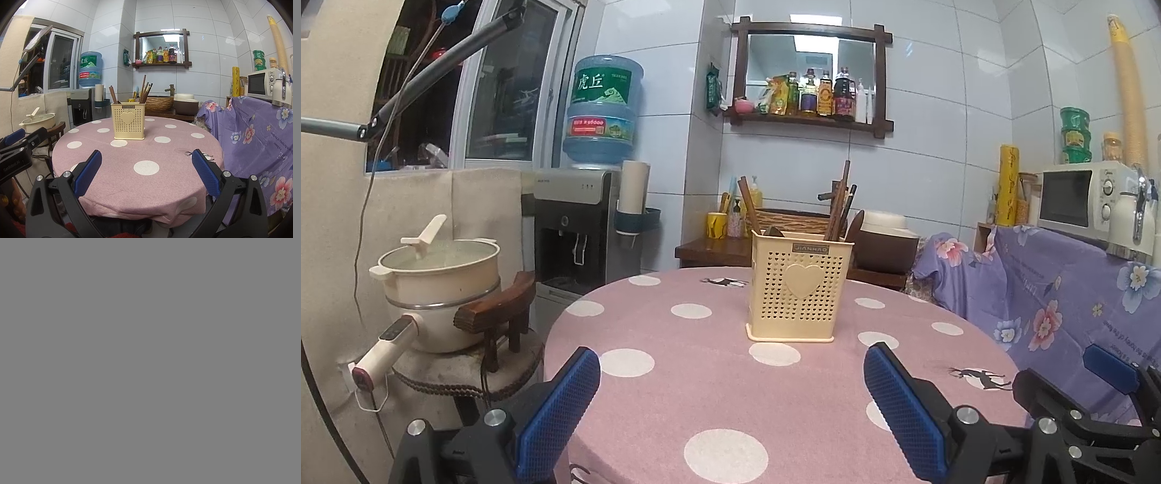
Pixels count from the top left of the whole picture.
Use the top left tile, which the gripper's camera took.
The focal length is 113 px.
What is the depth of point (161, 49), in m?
1.233
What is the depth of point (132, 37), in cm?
129.8
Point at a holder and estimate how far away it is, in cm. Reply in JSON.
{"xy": [129, 121], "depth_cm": 45.6}
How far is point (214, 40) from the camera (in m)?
1.023
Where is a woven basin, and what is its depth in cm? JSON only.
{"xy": [159, 103], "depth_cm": 105.2}
